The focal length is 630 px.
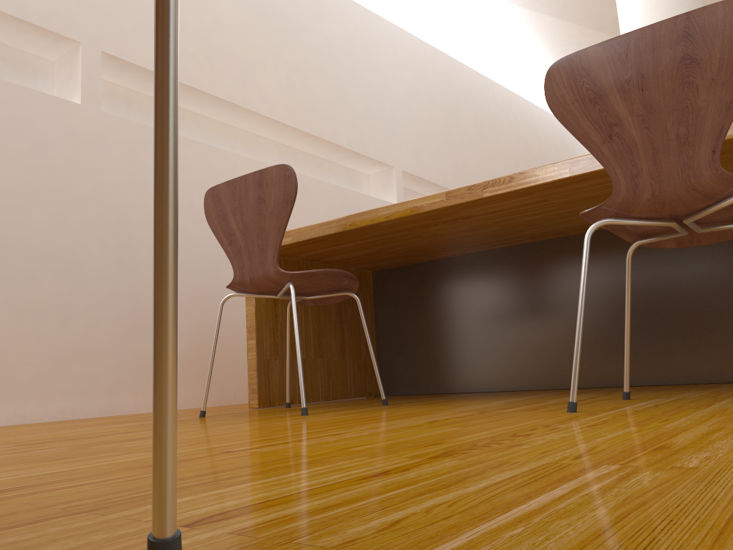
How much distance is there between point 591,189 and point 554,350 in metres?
0.79

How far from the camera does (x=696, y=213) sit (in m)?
1.18

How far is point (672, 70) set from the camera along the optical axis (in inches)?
44.5

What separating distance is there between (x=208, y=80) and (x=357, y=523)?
9.72 ft

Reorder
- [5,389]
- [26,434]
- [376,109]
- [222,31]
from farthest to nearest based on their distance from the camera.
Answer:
[376,109], [222,31], [5,389], [26,434]

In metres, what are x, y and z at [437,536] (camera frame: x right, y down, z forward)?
(0.04, 0.14, 0.35)

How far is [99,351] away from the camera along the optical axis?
2.40 metres

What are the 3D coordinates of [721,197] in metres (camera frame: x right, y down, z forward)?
(0.63, -0.14, 1.13)

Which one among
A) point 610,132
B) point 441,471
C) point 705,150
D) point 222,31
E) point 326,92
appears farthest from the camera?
point 326,92

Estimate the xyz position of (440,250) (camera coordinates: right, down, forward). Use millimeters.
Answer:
(290, -97, 2483)

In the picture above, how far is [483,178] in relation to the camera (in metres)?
5.38

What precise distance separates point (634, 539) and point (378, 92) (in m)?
4.15

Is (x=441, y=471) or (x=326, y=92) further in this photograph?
(x=326, y=92)

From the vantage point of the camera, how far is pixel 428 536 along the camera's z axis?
1.14 feet

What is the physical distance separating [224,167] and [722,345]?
2.21 metres

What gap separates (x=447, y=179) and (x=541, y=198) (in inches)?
122

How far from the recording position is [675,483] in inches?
17.9

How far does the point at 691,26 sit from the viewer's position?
111cm

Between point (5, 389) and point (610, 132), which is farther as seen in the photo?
point (5, 389)

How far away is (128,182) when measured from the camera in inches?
103

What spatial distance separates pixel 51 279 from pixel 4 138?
518 millimetres

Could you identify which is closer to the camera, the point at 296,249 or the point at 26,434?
the point at 26,434

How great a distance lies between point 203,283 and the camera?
112 inches
